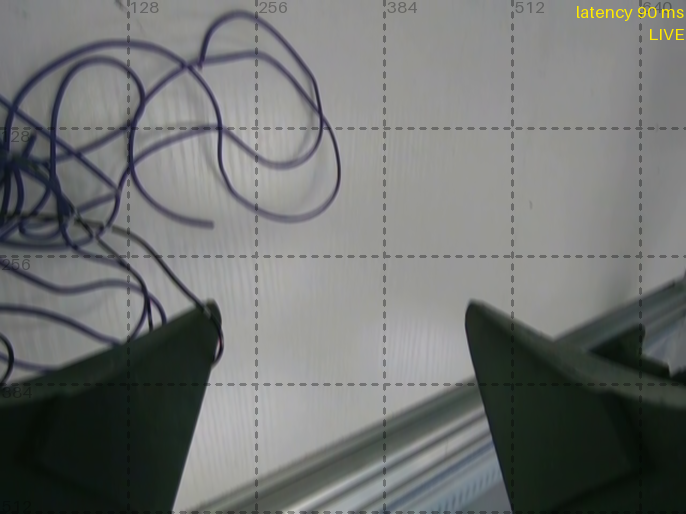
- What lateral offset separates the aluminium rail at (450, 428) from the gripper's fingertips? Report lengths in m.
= right: 0.117
